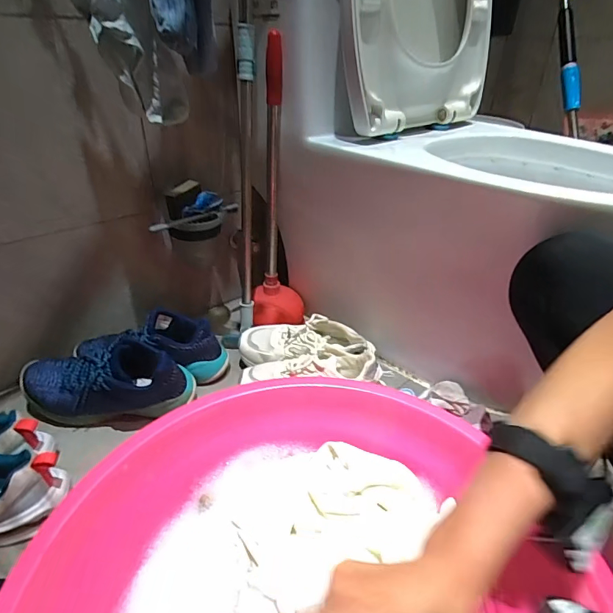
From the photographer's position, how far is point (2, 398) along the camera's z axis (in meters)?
0.742

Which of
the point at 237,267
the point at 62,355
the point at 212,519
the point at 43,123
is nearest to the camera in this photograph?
the point at 212,519

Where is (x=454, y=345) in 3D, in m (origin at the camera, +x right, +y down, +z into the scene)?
(0.260, 0.068, 0.739)

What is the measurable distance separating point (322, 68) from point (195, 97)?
0.230 metres

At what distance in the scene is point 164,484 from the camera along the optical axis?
1.603 ft

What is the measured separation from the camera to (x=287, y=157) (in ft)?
2.464

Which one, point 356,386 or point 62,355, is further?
point 62,355

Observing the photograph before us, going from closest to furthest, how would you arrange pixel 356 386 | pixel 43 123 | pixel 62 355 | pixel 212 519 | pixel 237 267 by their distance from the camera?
pixel 212 519
pixel 356 386
pixel 43 123
pixel 62 355
pixel 237 267

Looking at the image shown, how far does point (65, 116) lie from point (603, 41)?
4.401 ft

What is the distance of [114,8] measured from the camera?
51.9cm

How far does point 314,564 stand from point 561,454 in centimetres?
27.0

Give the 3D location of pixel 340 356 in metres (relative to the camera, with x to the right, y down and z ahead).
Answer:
(0.060, 0.088, 0.743)

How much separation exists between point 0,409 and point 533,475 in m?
0.812

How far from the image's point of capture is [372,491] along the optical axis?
1.543ft

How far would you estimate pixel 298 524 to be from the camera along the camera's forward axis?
0.476 metres

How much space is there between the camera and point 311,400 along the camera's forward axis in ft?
1.824

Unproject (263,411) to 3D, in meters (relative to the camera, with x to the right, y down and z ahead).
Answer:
(-0.056, 0.137, 0.551)

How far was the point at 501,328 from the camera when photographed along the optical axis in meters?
0.669

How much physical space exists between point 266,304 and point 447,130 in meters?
0.499

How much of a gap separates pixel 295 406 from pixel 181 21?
0.498m

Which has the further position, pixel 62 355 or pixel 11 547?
pixel 62 355

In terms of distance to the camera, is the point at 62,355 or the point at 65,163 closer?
the point at 65,163

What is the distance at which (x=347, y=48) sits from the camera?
0.671 metres
